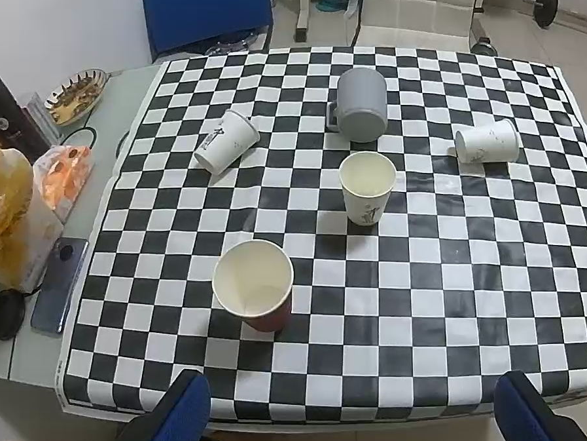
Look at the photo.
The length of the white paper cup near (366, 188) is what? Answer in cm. roughly 9.9 cm
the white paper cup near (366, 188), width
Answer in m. roughly 0.063 m
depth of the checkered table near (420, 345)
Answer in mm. roughly 484 mm
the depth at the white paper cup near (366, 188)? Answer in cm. roughly 49.2 cm
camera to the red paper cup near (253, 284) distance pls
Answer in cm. roughly 42.2 cm
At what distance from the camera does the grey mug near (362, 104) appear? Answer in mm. roughly 563 mm
